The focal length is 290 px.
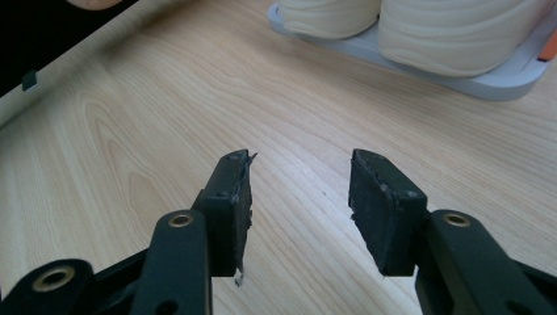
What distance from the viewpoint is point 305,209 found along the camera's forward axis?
0.182 metres

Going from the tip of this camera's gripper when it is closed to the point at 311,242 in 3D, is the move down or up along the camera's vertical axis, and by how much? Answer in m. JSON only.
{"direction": "down", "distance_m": 0.044}

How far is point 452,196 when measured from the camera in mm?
160

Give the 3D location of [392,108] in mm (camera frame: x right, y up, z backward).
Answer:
(82, 35, -204)

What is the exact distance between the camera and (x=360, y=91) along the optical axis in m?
0.221

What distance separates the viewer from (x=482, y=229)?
6.5 centimetres

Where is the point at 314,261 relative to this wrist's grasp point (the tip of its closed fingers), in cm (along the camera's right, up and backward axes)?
(1.2, -5.3, -5.1)

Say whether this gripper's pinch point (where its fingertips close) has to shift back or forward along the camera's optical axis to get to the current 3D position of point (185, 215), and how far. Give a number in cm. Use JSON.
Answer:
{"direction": "back", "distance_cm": 4.0}

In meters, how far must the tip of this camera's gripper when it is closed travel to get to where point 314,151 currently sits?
0.094

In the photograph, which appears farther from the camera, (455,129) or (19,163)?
(19,163)

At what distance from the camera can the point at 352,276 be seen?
154mm

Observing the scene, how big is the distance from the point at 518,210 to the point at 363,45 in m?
0.156

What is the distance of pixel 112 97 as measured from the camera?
32.1 cm

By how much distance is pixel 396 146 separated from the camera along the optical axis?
18.7 centimetres

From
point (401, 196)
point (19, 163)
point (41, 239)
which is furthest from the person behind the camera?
point (19, 163)

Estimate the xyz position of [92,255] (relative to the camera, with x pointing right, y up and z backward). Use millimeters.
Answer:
(-138, -73, -211)

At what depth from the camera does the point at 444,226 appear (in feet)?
0.217

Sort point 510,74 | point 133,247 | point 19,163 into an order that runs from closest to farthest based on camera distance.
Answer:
point 510,74 → point 133,247 → point 19,163

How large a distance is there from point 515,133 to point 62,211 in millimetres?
344

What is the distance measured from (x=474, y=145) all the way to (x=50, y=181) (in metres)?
0.356

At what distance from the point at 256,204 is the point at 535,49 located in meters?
0.205

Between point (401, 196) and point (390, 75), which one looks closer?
point (401, 196)

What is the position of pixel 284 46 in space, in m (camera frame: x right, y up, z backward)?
(0.006, 0.108, -0.279)

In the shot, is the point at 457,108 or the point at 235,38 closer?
the point at 457,108

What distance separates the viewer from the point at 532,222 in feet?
0.468

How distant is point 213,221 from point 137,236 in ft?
0.546
